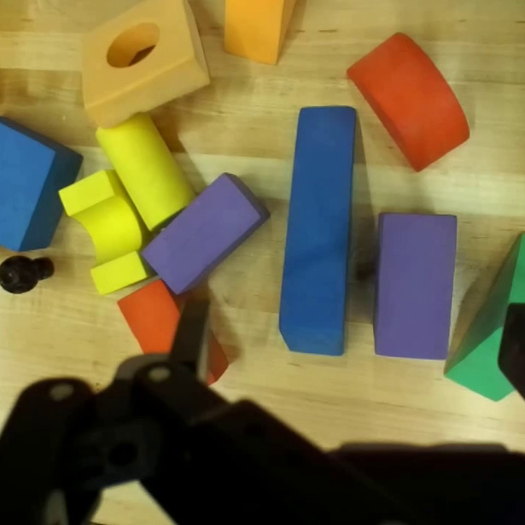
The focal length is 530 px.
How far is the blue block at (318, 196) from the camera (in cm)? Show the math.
True size ≈ 15.6 cm
Edges: (310, 352), (323, 107)
Size in pixels = √((323 - 310)² + (352 - 107)²) = 245 px
Distance from the camera = focal length · true size / size in pixels = 530 · 15.6 / 245 = 33.7 cm
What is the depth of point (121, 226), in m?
0.360
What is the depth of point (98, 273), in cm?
35.2
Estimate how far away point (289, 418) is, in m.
0.379
